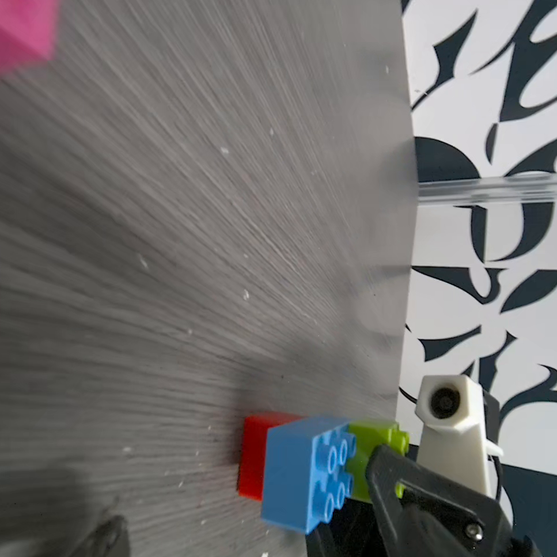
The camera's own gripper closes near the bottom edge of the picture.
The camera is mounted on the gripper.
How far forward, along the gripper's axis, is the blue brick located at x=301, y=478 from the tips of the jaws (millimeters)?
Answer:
~37mm
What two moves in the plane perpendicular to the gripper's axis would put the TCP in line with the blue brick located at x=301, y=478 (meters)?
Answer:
Right 0.015m and down 0.022m
